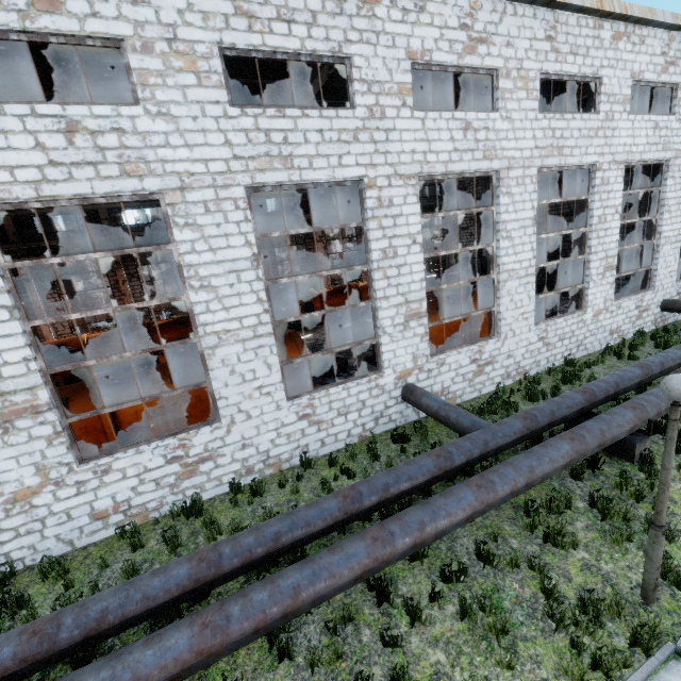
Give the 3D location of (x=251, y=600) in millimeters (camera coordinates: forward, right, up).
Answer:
(4359, -1138, -3331)

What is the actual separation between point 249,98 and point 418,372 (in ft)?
38.4

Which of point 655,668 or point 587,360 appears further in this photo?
point 587,360

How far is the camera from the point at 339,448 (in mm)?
9578

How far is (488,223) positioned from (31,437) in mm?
13335

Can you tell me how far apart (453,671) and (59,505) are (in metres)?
7.78

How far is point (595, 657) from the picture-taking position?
415 centimetres

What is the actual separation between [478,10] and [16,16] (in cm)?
983

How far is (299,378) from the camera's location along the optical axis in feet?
38.6

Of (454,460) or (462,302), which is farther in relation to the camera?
(462,302)

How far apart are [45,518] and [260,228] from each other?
20.6 metres

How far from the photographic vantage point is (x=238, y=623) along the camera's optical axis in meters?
4.20

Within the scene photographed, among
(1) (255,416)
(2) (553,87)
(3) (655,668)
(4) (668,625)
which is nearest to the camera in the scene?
(3) (655,668)

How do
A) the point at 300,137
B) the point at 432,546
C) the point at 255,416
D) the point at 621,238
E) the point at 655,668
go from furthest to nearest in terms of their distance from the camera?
the point at 621,238, the point at 255,416, the point at 300,137, the point at 432,546, the point at 655,668

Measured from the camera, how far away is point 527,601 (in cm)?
510

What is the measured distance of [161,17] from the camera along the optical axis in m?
6.17

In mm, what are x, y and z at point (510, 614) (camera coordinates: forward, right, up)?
(4617, 2301, -3715)

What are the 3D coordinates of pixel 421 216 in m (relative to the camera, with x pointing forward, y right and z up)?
(9.37, 2.24, 3.41)

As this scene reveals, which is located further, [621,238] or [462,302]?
[621,238]

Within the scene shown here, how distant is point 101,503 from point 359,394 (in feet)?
21.0

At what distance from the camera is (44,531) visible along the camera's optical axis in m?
7.00

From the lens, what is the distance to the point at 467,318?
14.3 metres

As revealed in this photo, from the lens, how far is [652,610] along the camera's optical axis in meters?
4.78
